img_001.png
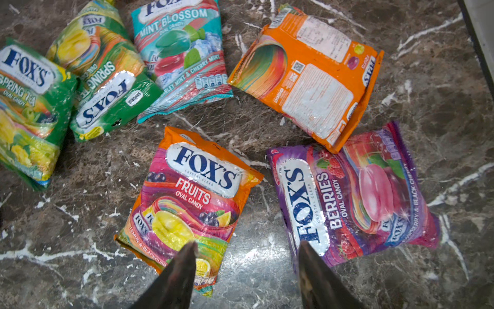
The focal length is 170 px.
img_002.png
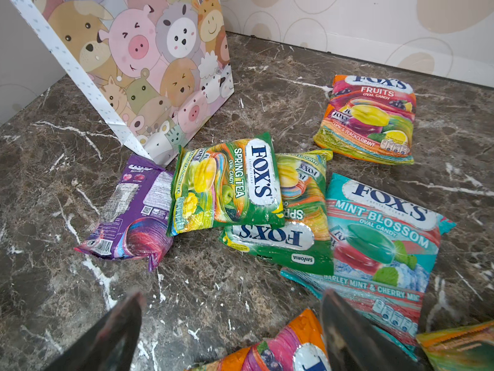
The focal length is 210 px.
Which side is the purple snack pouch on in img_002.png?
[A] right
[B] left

[B] left

